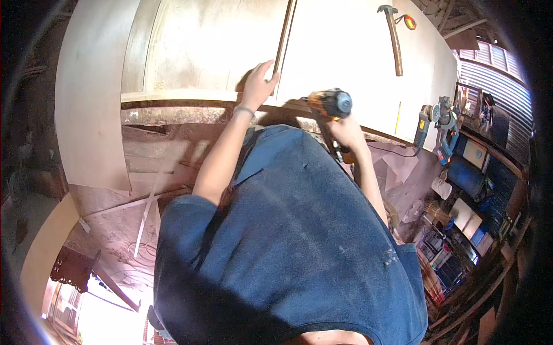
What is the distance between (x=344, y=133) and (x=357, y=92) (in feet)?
1.052

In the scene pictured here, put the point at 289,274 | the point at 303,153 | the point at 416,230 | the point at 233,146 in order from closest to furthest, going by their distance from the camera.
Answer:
1. the point at 289,274
2. the point at 303,153
3. the point at 233,146
4. the point at 416,230

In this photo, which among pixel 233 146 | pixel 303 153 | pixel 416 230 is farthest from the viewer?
pixel 416 230

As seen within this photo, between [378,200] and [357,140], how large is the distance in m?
0.147

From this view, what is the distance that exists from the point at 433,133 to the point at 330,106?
1.015 metres

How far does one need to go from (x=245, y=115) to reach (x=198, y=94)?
0.200 metres

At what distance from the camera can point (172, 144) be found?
1.198 m

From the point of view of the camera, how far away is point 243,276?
0.173 m

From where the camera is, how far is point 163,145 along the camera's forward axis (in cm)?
118.3

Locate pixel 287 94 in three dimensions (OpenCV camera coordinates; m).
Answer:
(0.051, -0.255, 0.499)

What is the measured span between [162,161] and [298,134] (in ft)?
4.112

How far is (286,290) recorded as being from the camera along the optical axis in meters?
0.157

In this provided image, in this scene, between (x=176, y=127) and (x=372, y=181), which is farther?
(x=176, y=127)

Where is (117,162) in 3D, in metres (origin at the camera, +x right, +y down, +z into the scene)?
(-0.521, -0.052, 0.431)

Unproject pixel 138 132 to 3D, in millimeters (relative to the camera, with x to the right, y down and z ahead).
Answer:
(-1049, -360, 1085)

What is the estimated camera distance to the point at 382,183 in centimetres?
186.2

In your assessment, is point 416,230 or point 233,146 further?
point 416,230

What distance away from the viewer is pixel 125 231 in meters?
1.477

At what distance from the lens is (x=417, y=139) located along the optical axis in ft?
2.237

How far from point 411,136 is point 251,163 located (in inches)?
33.28

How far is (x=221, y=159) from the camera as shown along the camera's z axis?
0.383 m

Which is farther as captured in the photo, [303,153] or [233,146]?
[233,146]

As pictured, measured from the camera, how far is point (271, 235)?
222mm
